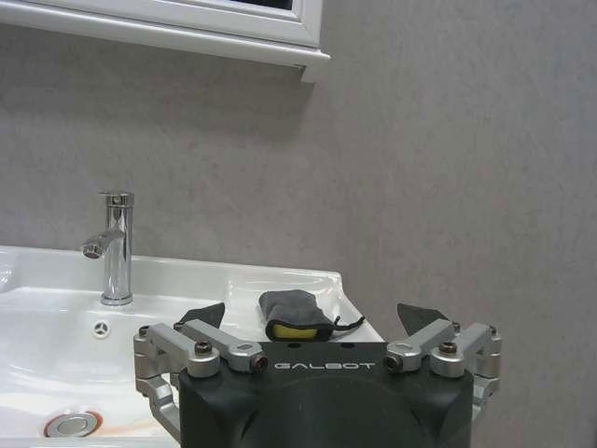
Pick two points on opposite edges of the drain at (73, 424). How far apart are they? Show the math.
True size ≈ 6.8 cm
Opposite edges: (47, 424), (100, 424)
Apparent size = 100 − 47 = 53 px
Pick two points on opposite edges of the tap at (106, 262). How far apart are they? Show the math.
True size ≈ 19.2 cm
Opposite edges: (106, 304), (108, 192)
Apparent size = √((108 − 106)² + (304 − 192)²) = 112 px
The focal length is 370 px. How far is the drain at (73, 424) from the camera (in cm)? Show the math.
Distance from the camera = focal length × true size / apparent size = 370 × 6.8 / 53 = 47.5 cm
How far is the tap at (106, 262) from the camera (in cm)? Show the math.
Distance from the camera = focal length × true size / apparent size = 370 × 19.2 / 112 = 63.4 cm
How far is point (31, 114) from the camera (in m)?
0.649
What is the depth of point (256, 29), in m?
0.574
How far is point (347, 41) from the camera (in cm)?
70.7
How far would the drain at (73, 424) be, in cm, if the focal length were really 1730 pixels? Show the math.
Distance from the camera = focal length × true size / apparent size = 1730 × 6.8 / 53 = 222.0 cm
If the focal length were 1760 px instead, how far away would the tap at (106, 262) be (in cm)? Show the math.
Distance from the camera = focal length × true size / apparent size = 1760 × 19.2 / 112 = 301.7 cm
